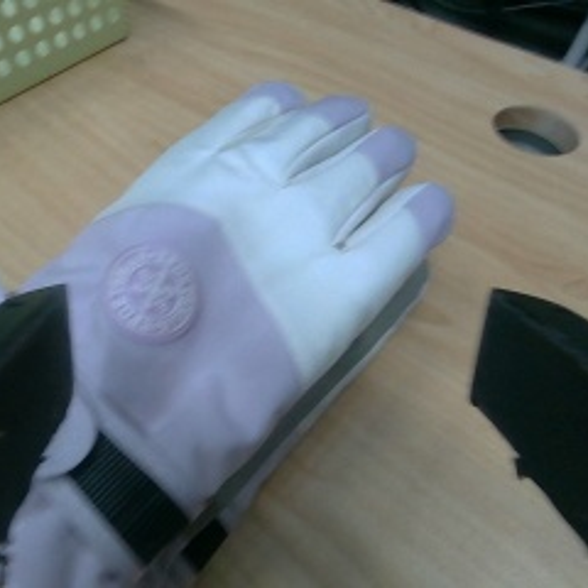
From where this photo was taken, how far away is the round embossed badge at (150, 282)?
Estimated at 15.7 cm.

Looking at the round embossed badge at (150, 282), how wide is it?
About 2.8 cm.

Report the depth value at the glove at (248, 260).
That's 16.7 cm.

